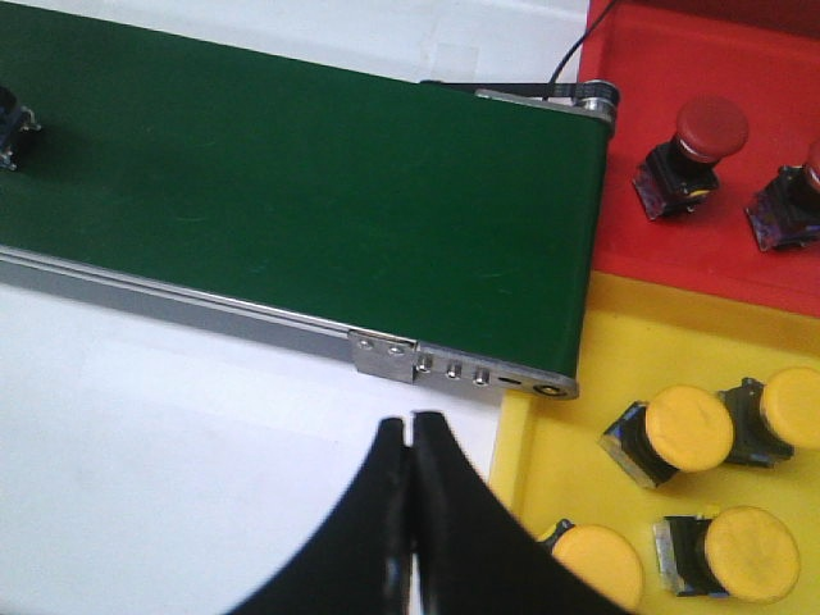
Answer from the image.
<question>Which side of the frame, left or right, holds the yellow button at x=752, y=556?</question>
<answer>right</answer>
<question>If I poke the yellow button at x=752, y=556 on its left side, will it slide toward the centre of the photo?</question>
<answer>no</answer>
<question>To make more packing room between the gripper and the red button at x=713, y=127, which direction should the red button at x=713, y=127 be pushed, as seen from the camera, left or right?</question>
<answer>right</answer>
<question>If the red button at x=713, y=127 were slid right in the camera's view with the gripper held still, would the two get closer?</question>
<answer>no</answer>
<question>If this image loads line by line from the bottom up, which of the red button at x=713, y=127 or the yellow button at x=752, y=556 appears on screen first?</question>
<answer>the yellow button</answer>
